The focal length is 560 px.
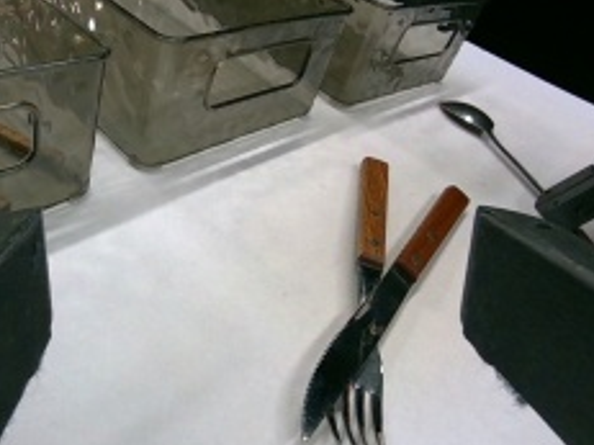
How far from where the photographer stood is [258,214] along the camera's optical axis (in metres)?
0.29

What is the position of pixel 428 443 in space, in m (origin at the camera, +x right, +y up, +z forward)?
(0.048, -0.083, 0.223)

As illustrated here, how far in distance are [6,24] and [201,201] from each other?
0.436ft

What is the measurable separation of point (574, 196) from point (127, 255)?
258 millimetres

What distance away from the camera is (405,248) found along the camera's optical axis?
289 millimetres

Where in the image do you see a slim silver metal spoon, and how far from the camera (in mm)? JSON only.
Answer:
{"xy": [492, 145], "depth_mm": 443}

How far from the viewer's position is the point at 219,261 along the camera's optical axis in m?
0.26

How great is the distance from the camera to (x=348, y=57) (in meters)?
0.39

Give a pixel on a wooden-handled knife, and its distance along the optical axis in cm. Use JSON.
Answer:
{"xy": [387, 299], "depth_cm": 26.0}

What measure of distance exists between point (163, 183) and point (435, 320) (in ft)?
0.49

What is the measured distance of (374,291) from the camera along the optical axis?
0.26 meters

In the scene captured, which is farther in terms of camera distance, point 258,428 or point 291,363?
point 291,363

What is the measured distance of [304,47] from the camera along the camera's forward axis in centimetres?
35.1

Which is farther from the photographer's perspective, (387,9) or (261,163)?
(387,9)

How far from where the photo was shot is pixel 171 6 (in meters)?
0.45

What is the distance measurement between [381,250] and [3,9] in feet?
0.73

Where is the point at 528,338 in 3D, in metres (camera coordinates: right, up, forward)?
(0.034, -0.017, 0.089)

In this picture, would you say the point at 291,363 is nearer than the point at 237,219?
Yes

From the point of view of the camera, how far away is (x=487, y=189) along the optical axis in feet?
1.27
